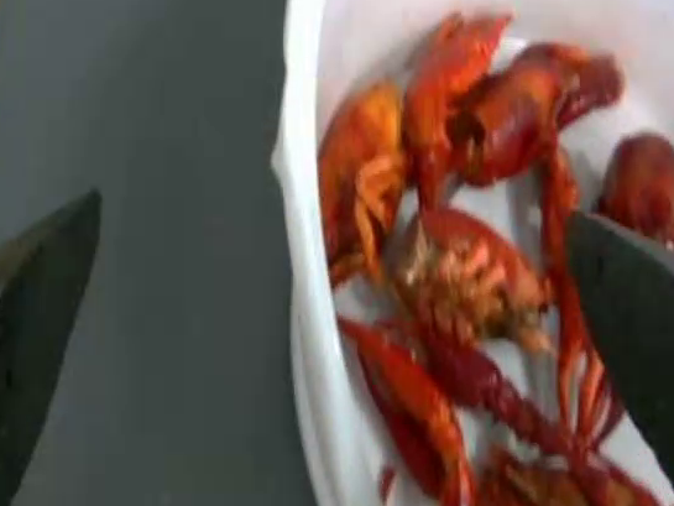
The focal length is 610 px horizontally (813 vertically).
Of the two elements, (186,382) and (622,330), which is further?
(186,382)

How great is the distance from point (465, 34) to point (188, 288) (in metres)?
0.113

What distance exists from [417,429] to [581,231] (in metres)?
0.068

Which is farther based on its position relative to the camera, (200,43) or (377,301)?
(200,43)

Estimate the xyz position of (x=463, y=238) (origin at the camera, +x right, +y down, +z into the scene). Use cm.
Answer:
(3.7, -0.4, 18.3)

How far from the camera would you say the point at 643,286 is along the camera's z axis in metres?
0.108

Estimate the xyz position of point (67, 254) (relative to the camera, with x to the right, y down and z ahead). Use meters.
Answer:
(-0.051, 0.000, 0.110)

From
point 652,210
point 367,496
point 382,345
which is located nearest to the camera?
point 367,496

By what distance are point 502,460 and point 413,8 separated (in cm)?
11.2

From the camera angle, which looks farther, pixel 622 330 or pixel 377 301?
pixel 377 301

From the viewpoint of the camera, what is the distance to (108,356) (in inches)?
7.24

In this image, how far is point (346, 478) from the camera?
0.101m

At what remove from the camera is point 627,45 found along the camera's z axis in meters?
0.223

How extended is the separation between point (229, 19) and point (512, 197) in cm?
11.7

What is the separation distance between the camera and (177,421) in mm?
184

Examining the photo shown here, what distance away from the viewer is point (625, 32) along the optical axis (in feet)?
0.726

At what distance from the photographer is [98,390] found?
180 mm

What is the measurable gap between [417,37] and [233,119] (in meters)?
0.069

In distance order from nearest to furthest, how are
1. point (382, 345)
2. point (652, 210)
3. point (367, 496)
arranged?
point (367, 496), point (382, 345), point (652, 210)

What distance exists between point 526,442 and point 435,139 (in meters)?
0.075

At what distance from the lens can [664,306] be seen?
0.103 metres

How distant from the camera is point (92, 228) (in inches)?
4.81

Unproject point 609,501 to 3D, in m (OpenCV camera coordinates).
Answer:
(0.076, 0.052, 0.176)
